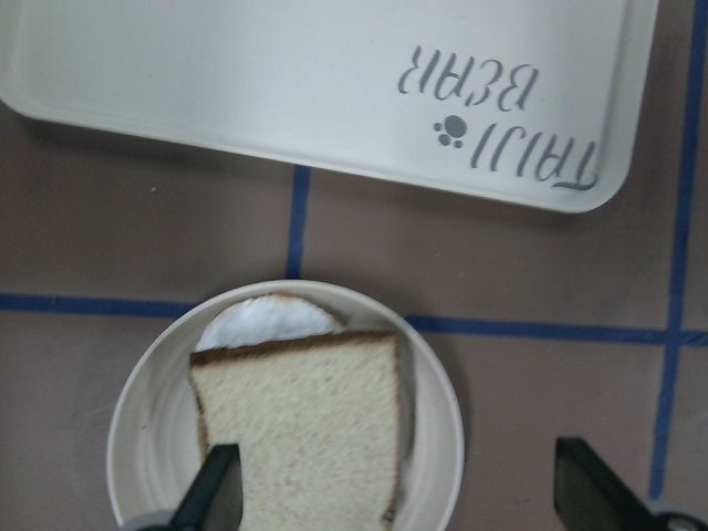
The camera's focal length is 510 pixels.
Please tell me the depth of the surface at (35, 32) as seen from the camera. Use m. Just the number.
0.295
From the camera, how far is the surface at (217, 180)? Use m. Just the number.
0.307
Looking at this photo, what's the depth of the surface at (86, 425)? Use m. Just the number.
0.307
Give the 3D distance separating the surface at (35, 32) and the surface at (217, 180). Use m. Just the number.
0.133
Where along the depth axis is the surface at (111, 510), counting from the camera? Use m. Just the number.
0.309
